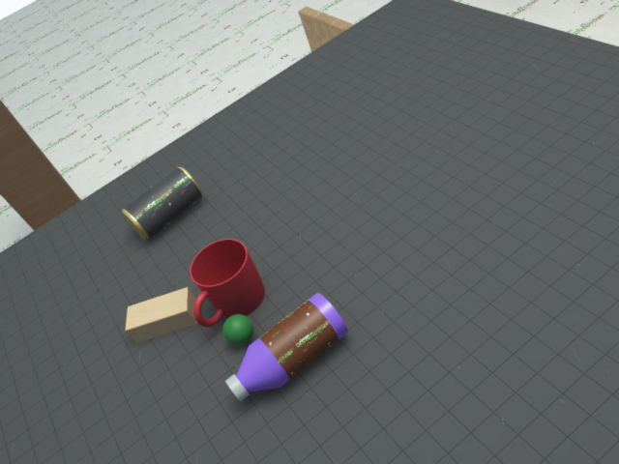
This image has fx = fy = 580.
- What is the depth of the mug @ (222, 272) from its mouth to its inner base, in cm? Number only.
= 7.7
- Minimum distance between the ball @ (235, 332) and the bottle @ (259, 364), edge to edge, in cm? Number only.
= 3.1
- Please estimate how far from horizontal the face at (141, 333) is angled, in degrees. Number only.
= 90
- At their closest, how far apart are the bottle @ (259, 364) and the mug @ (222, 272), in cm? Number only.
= 7.5
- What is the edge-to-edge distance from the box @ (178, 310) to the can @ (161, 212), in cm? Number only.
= 14.6
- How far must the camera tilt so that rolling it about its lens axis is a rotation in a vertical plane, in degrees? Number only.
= 43
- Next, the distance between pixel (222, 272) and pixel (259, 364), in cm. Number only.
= 20.1
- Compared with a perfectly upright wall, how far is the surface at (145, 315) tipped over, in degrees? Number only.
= 90
